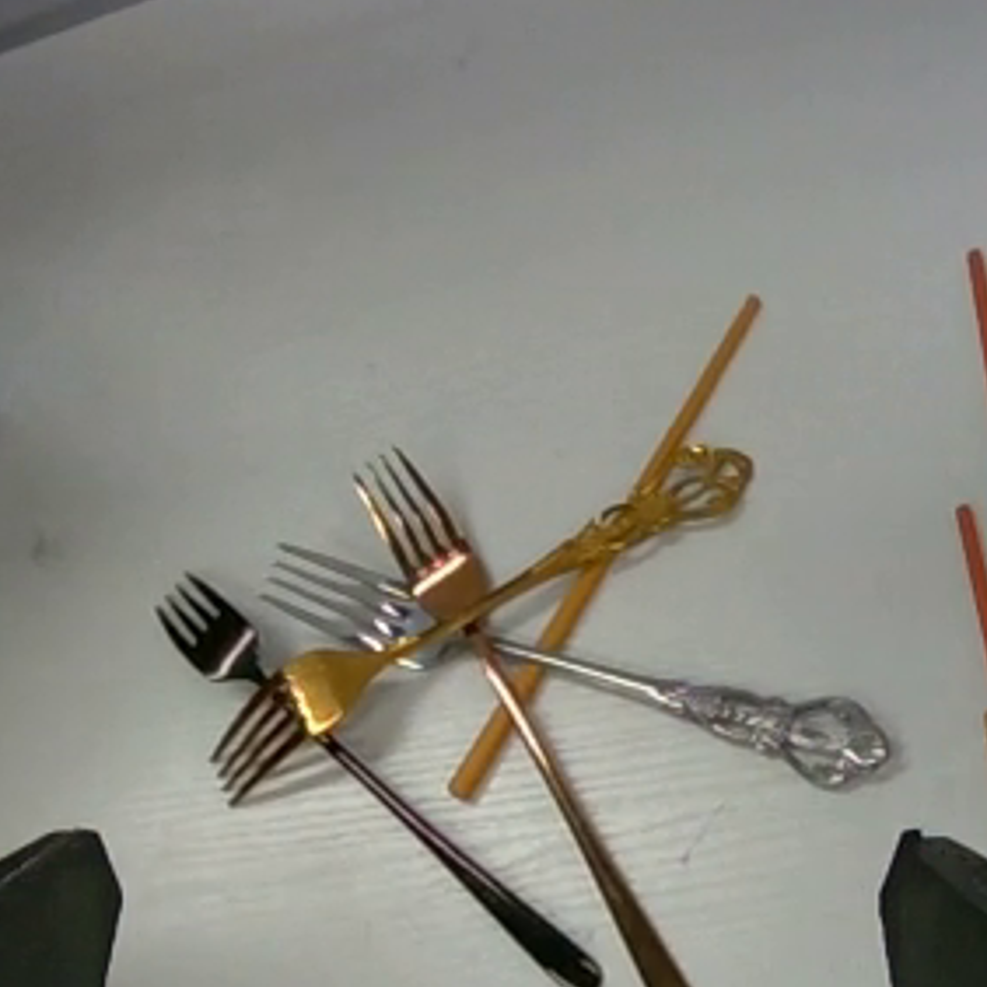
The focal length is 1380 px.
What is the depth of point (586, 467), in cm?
45.0
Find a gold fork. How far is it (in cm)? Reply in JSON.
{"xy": [316, 687], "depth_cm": 43.4}
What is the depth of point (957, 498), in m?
0.40
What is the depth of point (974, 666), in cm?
38.7
